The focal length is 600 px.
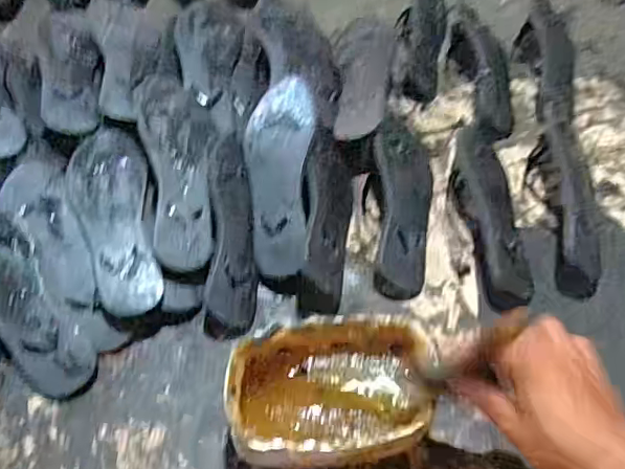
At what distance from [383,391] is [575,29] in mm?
669

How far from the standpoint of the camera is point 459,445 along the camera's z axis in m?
0.612

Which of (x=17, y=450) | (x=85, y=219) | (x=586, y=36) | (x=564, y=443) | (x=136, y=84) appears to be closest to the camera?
(x=564, y=443)

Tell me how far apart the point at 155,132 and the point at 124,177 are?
64mm

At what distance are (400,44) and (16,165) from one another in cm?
53.3

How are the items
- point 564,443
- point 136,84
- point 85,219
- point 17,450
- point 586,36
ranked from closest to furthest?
point 564,443
point 17,450
point 85,219
point 136,84
point 586,36

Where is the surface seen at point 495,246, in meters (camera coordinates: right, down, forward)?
(0.202, 0.013, 0.669)

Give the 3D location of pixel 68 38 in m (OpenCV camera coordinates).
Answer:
(-0.328, -0.264, 0.789)

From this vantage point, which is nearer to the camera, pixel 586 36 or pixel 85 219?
pixel 85 219

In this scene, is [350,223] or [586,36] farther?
[586,36]

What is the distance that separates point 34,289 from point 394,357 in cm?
38.4

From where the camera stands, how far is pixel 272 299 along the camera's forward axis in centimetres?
68.3

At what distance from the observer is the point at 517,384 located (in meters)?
0.436

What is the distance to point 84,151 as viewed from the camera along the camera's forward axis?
0.701 meters

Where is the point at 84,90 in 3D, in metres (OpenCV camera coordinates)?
(-0.288, -0.182, 0.742)

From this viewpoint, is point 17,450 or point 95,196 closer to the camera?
point 17,450

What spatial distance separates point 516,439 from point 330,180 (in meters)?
0.373

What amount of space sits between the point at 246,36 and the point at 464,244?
0.404 m

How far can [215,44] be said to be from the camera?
792 millimetres

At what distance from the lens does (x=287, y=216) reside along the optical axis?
67.8cm

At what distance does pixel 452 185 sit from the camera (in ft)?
2.483

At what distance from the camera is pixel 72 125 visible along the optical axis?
0.718 m

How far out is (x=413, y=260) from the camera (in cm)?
68.6
